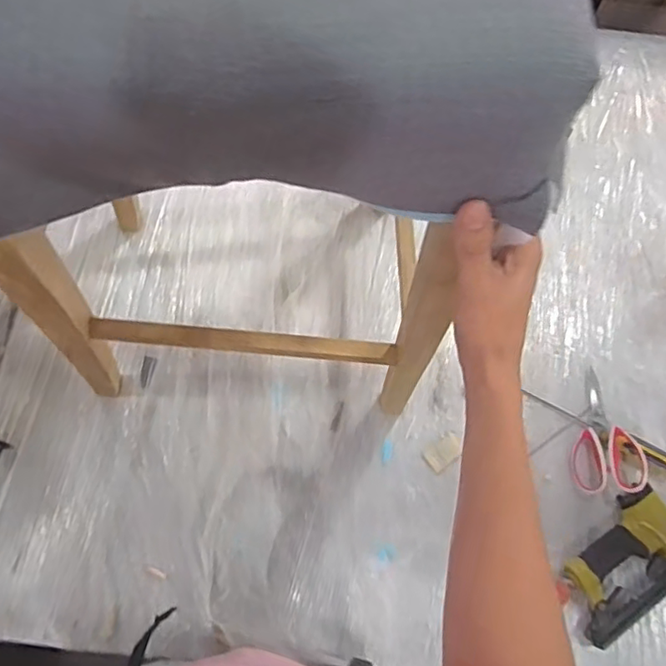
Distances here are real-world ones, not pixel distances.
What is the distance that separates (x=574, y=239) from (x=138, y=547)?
0.825 m

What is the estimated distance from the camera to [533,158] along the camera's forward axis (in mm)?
320

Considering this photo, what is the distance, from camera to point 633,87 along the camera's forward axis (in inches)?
45.81

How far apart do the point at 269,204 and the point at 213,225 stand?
101mm

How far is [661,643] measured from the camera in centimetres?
81.9

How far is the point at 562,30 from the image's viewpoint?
0.279 m

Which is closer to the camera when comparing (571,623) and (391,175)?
(391,175)

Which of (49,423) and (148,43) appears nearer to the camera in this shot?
(148,43)

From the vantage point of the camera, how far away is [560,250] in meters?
1.006

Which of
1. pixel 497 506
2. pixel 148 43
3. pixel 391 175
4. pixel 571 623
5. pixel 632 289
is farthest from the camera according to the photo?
pixel 632 289

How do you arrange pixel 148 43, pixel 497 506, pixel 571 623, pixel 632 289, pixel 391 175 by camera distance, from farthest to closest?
pixel 632 289, pixel 571 623, pixel 497 506, pixel 391 175, pixel 148 43

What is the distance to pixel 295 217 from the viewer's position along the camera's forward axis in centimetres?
101.1

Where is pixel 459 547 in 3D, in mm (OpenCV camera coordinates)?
(85, 142, 412)

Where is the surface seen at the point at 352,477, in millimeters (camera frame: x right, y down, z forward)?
(30, 207, 892)

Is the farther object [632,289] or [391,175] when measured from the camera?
[632,289]

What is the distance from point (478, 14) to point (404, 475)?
28.14 inches

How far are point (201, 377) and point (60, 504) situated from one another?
252 mm

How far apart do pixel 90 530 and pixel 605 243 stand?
907 mm

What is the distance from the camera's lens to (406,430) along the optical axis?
91.2 centimetres

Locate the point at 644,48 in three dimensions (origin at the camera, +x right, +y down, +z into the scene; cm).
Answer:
(63.3, -57.7, 117.8)

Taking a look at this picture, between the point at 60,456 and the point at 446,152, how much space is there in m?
0.771

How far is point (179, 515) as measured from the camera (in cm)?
86.0

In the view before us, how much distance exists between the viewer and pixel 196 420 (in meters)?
0.909
